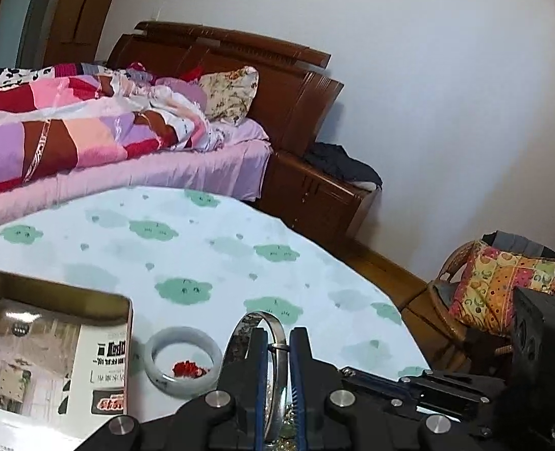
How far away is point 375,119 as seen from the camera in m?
1.71

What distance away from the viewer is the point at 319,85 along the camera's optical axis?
5.316 ft

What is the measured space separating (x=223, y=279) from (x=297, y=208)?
4.176 feet

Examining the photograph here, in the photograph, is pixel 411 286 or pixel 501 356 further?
pixel 411 286

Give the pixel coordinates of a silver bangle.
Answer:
(272, 328)

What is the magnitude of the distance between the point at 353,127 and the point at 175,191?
150.7 cm

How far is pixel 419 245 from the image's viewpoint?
178.6cm

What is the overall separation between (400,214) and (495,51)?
1.21m

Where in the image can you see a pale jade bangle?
(181, 360)

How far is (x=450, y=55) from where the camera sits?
141.1 centimetres

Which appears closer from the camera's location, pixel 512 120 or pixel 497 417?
pixel 497 417

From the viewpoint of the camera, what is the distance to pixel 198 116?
4.232 feet

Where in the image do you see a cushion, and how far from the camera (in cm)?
(501,291), 87.3 cm

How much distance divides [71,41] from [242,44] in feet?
6.82

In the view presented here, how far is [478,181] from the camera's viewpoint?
1.53 metres

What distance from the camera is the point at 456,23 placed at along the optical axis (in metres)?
1.33

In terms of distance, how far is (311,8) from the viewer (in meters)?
1.68

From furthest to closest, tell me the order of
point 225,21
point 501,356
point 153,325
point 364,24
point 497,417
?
point 225,21
point 364,24
point 501,356
point 153,325
point 497,417

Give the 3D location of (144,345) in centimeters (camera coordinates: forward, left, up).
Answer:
(26.3, 12.7, -11.1)

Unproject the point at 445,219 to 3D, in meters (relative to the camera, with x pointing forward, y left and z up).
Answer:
(1.675, -0.990, 0.053)
